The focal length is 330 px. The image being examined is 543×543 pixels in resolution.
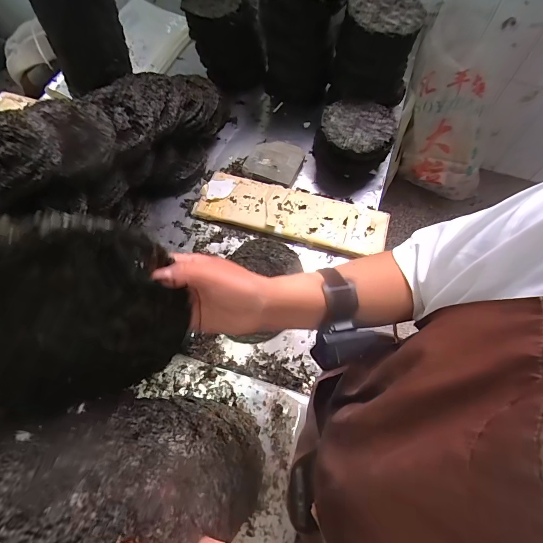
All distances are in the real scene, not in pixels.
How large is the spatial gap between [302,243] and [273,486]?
53.3 centimetres

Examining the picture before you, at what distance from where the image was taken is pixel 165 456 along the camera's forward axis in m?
0.284

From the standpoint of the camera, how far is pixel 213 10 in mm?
888

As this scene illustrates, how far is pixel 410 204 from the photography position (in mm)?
1742

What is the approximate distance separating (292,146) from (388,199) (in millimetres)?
935

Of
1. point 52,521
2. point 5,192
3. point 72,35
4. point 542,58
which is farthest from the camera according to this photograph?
point 542,58

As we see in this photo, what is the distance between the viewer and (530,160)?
1.823 meters

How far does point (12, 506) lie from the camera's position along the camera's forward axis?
216 millimetres

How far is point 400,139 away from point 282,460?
1.427m

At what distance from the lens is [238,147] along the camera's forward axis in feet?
3.301

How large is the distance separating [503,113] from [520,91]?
110 millimetres

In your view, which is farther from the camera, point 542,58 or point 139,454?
point 542,58

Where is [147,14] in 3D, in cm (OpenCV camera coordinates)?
(-45.6, -94.9, 121.4)

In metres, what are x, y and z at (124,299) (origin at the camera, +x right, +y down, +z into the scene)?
(-0.120, 0.023, 0.268)

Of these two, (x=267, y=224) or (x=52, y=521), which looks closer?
(x=52, y=521)

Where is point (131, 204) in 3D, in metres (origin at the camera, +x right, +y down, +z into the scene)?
(-0.356, -0.169, 0.835)

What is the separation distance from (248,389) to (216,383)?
69 millimetres

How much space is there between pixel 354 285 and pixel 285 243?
521 millimetres

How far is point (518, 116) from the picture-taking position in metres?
1.565

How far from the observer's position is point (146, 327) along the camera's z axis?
286mm

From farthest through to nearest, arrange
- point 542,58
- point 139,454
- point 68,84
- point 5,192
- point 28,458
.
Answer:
point 542,58
point 68,84
point 5,192
point 139,454
point 28,458

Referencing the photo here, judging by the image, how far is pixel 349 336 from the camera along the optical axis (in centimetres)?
33.9

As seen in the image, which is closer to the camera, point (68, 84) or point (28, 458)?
point (28, 458)
